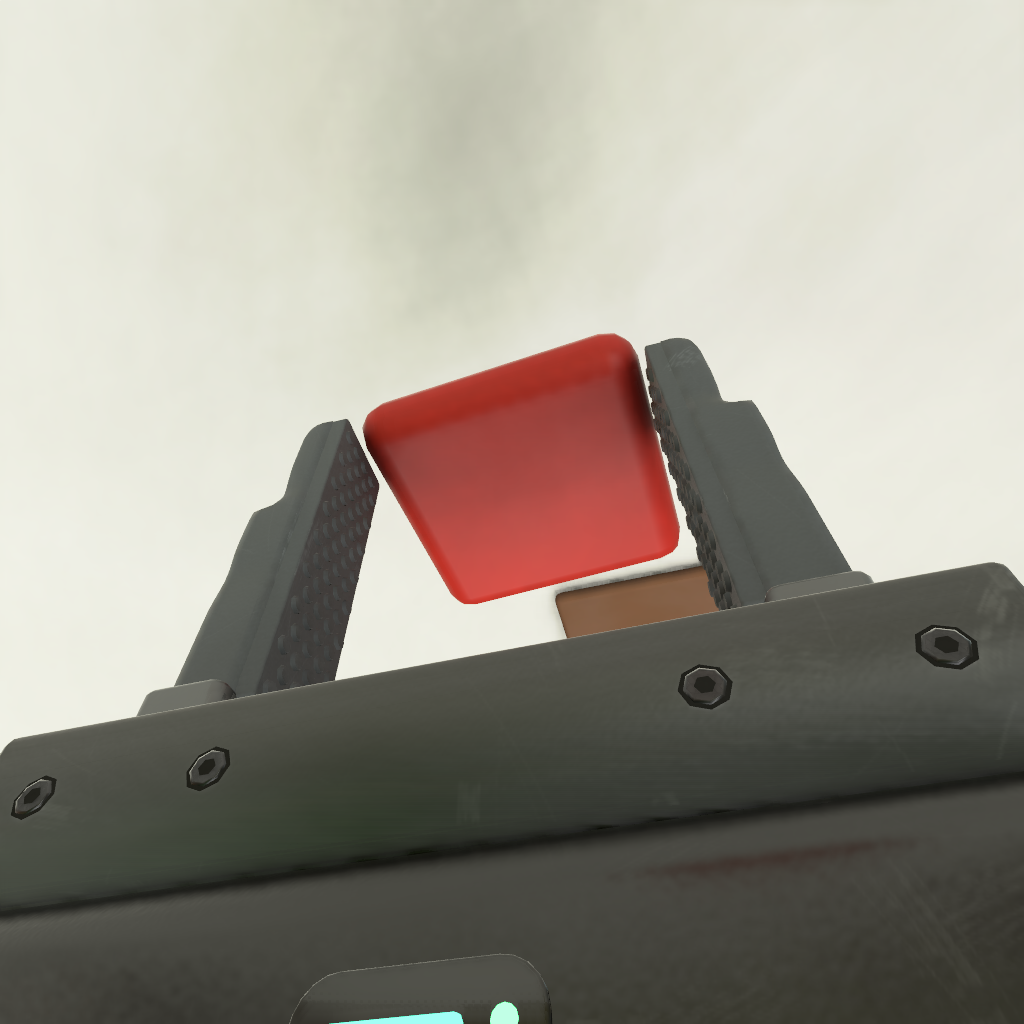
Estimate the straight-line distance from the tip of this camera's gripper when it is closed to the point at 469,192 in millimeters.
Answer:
116

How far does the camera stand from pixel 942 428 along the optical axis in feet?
0.953

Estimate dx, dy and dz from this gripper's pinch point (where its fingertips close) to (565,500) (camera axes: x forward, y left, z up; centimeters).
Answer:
(0.8, -1.5, -1.8)

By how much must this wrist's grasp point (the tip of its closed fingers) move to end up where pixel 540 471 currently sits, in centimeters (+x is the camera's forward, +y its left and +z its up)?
(0.3, -0.9, -1.2)

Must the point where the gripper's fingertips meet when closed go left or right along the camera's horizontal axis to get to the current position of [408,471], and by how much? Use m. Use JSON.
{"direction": "left", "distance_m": 0.022}

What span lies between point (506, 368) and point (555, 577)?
59 mm

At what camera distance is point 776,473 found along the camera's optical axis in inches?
3.95

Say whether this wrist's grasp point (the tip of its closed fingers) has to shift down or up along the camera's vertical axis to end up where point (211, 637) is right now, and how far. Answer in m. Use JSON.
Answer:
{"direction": "down", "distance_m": 0.040}

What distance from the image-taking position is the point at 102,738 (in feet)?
0.251

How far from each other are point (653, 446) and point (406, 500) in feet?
0.195

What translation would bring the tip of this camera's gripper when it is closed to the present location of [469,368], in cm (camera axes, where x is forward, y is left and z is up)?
(11.7, 1.5, 3.6)

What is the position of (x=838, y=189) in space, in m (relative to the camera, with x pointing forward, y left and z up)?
(0.230, -0.111, 0.110)

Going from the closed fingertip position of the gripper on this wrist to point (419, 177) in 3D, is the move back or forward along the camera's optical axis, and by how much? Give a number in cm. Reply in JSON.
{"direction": "forward", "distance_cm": 7.3}

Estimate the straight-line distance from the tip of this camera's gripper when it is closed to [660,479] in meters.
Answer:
0.040

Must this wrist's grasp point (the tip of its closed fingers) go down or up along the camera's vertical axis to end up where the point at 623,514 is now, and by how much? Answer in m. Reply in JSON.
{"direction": "down", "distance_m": 0.022}

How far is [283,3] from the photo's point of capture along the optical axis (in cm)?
19.6

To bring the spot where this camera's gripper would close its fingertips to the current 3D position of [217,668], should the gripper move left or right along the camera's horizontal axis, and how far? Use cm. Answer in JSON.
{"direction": "left", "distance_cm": 4.1}

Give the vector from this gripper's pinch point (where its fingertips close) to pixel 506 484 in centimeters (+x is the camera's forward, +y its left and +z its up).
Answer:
(0.5, -0.1, -1.4)

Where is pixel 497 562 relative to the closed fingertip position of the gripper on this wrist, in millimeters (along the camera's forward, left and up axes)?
(21, 2, -34)
